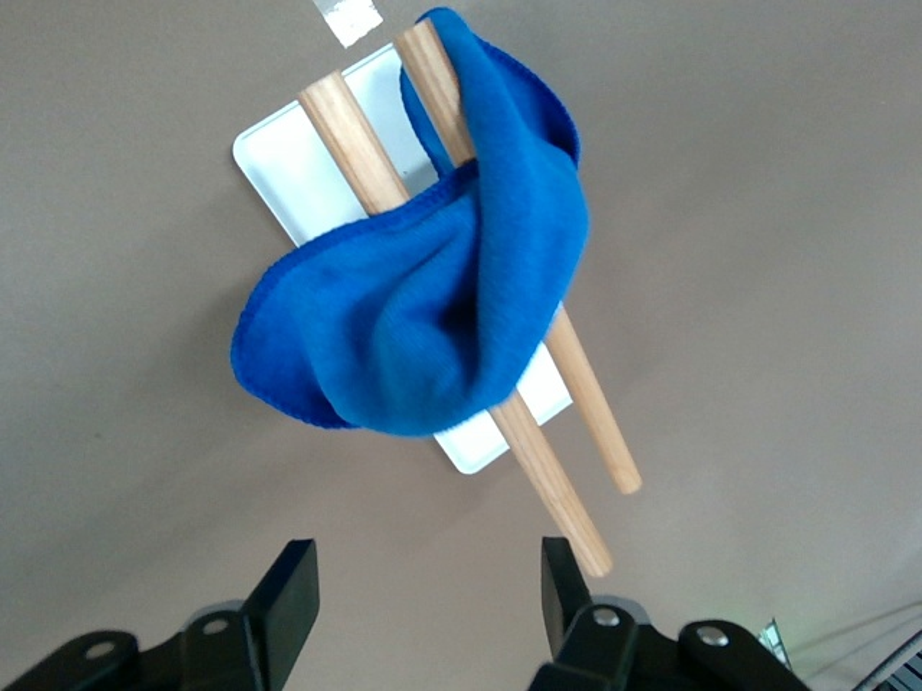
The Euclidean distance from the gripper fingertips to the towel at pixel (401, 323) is 3 inches.
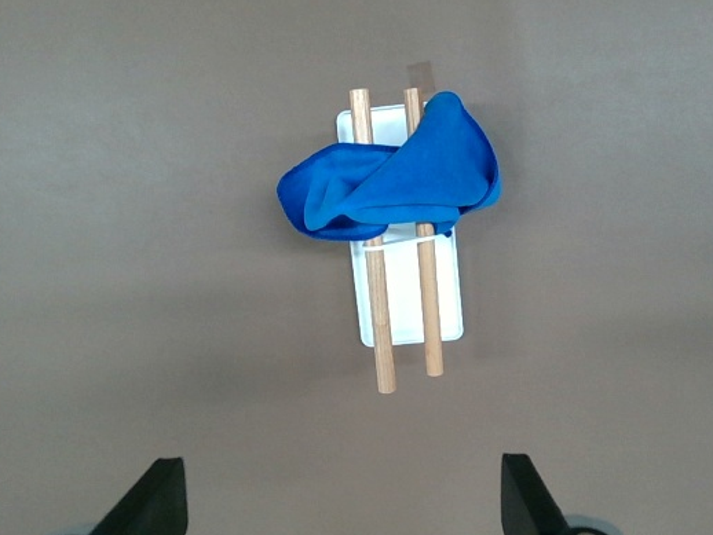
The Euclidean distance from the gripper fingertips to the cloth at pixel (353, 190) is 10 inches.
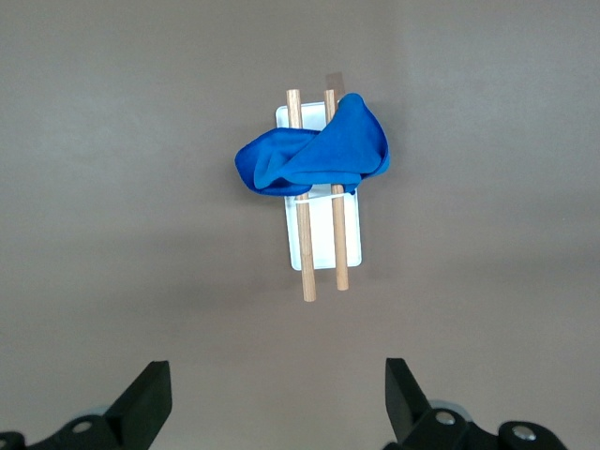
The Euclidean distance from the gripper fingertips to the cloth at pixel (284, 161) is 9 inches.
